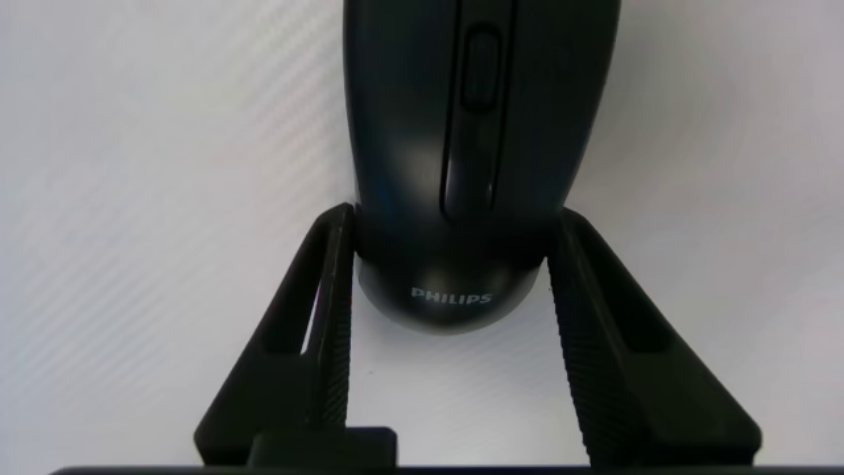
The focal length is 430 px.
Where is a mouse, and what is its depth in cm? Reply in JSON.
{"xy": [476, 73], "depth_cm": 8.4}
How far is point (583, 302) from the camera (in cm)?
9.0
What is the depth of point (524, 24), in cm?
8.1
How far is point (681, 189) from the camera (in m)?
0.131
